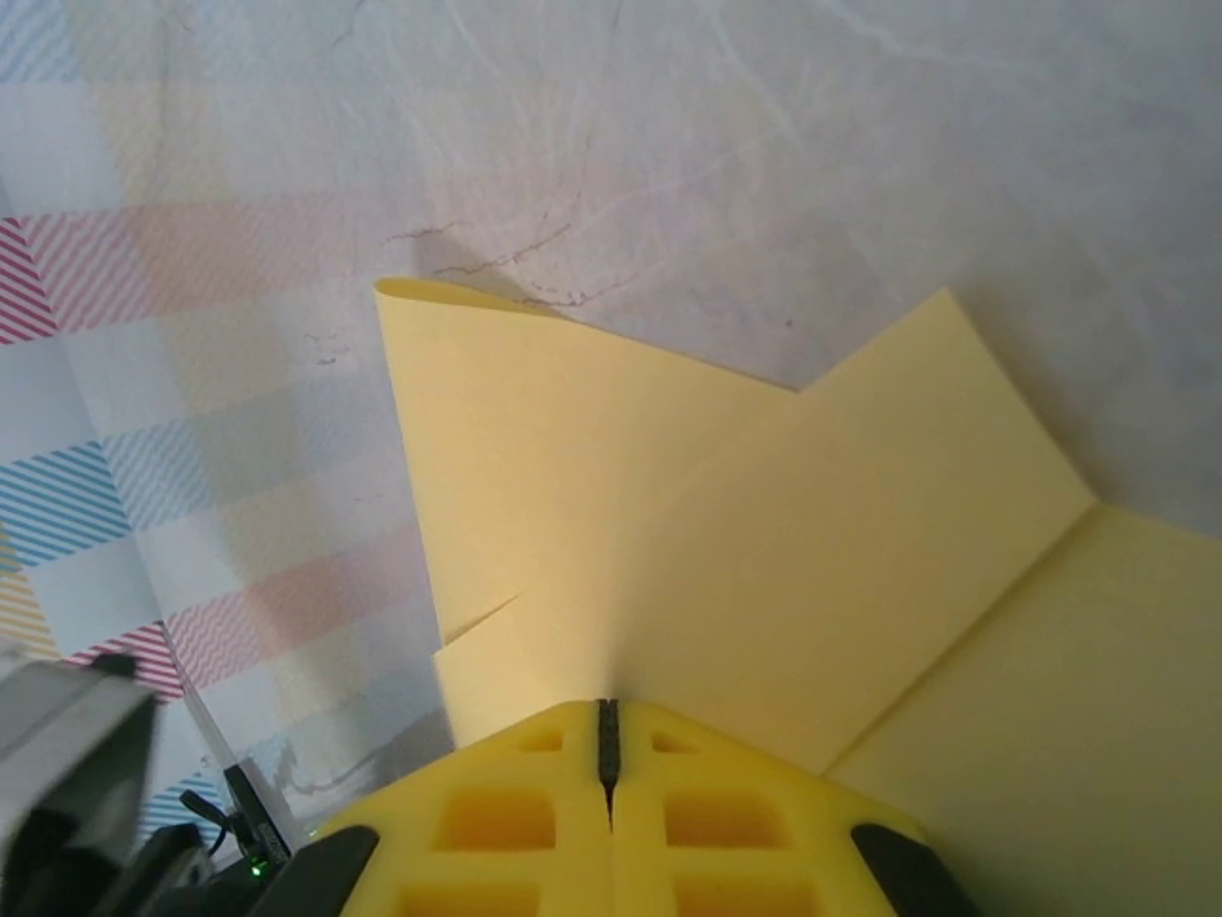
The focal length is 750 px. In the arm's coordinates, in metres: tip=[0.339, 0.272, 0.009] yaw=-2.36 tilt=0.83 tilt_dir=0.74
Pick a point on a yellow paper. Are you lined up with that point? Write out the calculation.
Yellow paper: at (774, 602)
Spot straight below the gripper: (630, 732)
Gap right in the image ≈ 0.020 m
Gap up in the image ≈ 0.032 m
Image right, in the arm's axes = (cos(yaw), sin(yaw)) = (cos(-2.36), sin(-2.36)) = (-0.710, -0.704)
Image up, in the arm's axes = (-sin(yaw), cos(yaw)) = (0.704, -0.710)
Move = gap right × image right + gap up × image up = 0.020 × (-0.710, -0.704) + 0.032 × (0.704, -0.710) = (0.008, -0.037) m
New position = tip + move = (0.339, 0.272) + (0.008, -0.037) = (0.347, 0.235) m
Distance to move = √(0.008² + (-0.037)²) = 0.038 m
Lined up (within 0.02 m)? 0.038 ≥ 0.02, so no
